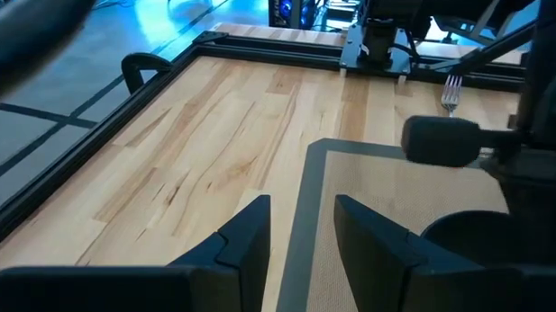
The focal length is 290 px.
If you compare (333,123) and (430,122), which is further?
(333,123)

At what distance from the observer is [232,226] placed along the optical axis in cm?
7.8

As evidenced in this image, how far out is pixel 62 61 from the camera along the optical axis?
2.65 metres

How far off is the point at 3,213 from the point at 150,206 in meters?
0.16

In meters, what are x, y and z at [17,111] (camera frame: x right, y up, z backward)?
(-1.880, 0.325, -2.089)

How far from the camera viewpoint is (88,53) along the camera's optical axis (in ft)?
9.09

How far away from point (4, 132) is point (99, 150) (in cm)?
214.9

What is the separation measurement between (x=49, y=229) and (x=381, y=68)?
553 millimetres

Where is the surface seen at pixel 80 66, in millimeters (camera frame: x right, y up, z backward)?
(-1752, 792, -2576)

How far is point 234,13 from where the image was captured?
10.987ft

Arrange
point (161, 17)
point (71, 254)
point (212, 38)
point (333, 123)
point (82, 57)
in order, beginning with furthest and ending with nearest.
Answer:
point (161, 17)
point (82, 57)
point (212, 38)
point (333, 123)
point (71, 254)

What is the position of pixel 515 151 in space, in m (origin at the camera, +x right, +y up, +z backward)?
(0.151, 0.003, -0.183)

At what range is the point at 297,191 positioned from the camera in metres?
0.36

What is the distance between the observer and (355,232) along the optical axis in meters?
0.08

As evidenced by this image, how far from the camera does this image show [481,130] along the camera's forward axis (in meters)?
0.19

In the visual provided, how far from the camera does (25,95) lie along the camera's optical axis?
2.24 metres

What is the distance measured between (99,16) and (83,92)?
1.84 m

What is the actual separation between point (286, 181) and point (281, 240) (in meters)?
0.09

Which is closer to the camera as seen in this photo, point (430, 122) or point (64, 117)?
point (430, 122)

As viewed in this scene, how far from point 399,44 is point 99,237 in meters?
0.55

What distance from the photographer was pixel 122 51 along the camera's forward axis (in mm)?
2778

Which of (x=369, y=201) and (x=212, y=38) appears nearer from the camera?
(x=369, y=201)

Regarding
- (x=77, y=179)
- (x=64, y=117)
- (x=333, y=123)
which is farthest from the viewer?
(x=64, y=117)
